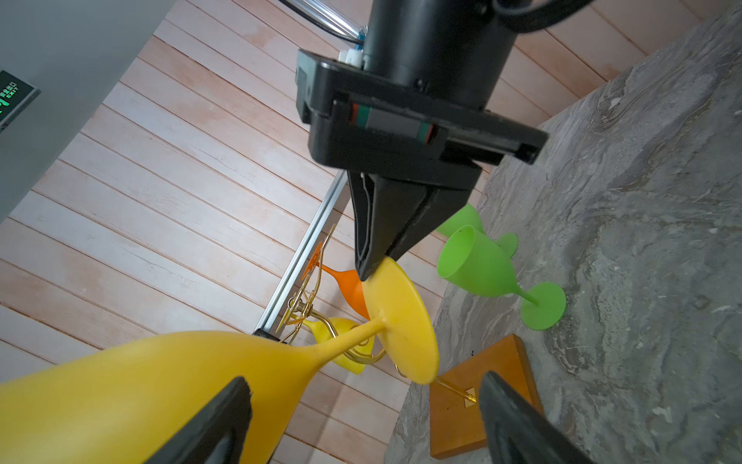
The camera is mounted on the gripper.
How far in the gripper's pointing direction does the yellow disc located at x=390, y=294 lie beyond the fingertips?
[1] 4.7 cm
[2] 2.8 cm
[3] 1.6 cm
1
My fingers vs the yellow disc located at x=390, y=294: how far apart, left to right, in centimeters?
right by 1.4 cm
